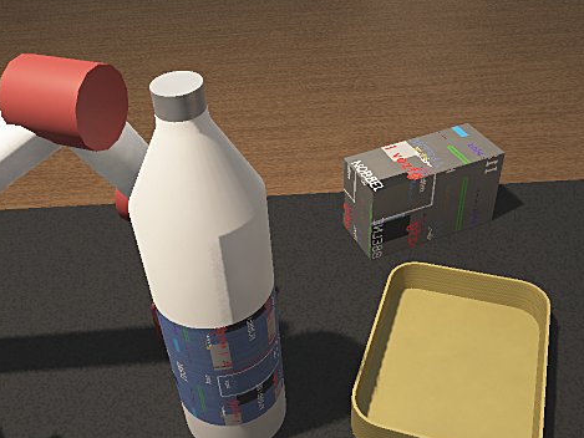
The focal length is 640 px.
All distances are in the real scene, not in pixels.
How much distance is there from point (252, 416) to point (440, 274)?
0.24 m

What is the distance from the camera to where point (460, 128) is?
0.72 m

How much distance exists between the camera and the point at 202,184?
1.212ft

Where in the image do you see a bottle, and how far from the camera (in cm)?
(209, 270), 39.1 cm

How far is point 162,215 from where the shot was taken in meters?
0.38

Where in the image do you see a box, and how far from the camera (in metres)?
[420, 189], 0.660 metres

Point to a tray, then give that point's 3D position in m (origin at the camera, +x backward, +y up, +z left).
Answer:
[456, 373], at (-0.570, -0.137, -0.145)

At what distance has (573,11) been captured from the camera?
8.644ft

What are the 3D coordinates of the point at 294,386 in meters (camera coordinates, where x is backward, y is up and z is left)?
(-0.570, -0.150, -0.002)

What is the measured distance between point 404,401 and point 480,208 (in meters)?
0.26

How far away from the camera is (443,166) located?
0.66m

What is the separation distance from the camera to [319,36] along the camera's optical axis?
2.60 meters

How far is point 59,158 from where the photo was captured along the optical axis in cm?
201.8

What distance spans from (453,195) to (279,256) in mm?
195

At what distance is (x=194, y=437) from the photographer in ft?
1.75

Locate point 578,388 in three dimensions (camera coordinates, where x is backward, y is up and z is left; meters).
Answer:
(-0.557, -0.145, -0.244)
